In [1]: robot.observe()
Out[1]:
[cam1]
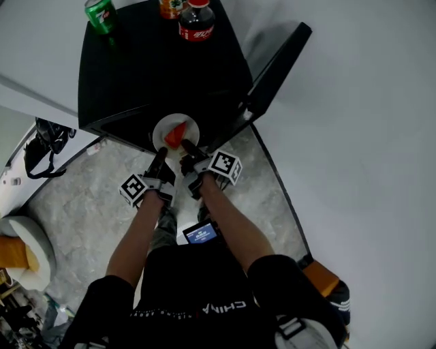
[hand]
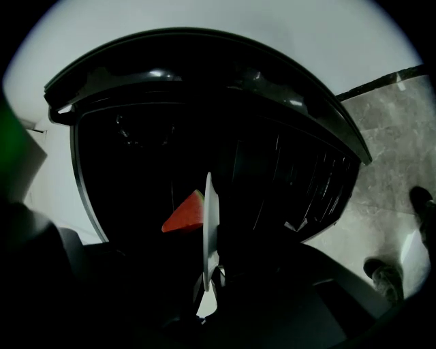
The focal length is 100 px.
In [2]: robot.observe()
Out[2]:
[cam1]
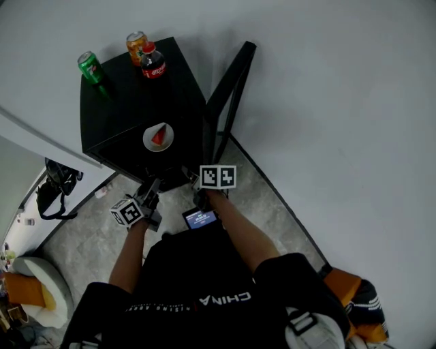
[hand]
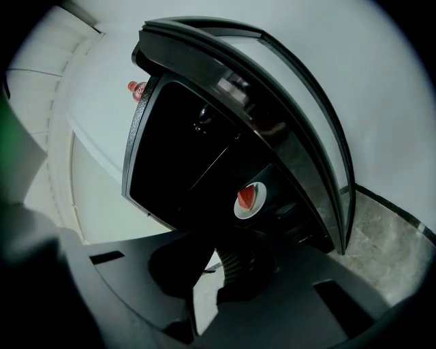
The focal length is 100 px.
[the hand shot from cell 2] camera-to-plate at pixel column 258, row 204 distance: 31.9 cm
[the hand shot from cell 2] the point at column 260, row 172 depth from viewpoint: 48.8 cm
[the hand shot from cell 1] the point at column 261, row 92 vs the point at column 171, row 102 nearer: the point at column 261, row 92
